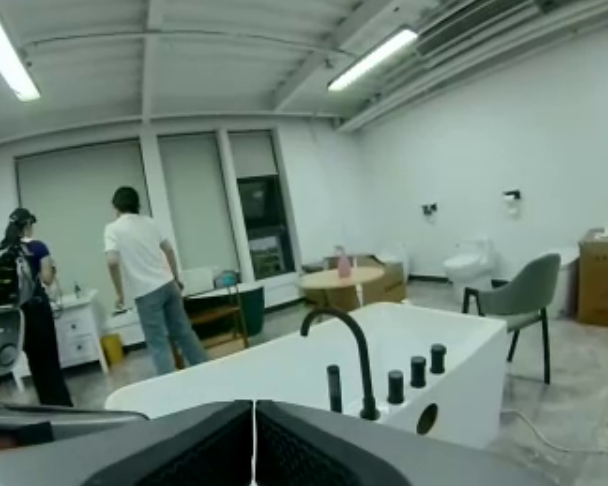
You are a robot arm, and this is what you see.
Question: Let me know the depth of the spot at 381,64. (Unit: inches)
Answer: About 124 inches.

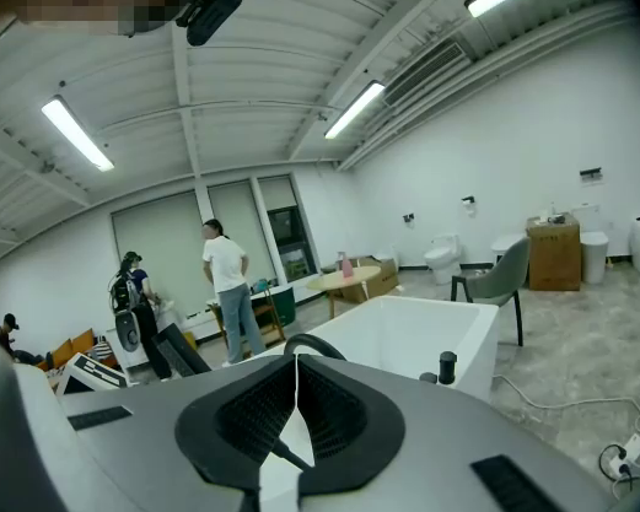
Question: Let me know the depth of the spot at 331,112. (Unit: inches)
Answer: About 87 inches.

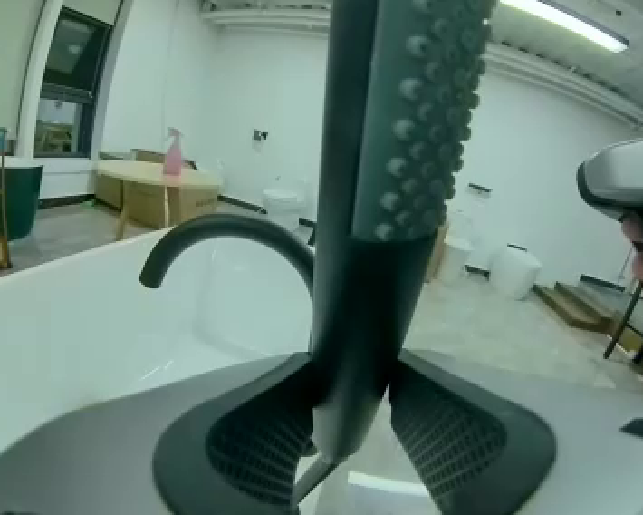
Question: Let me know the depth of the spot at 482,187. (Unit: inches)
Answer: About 111 inches.

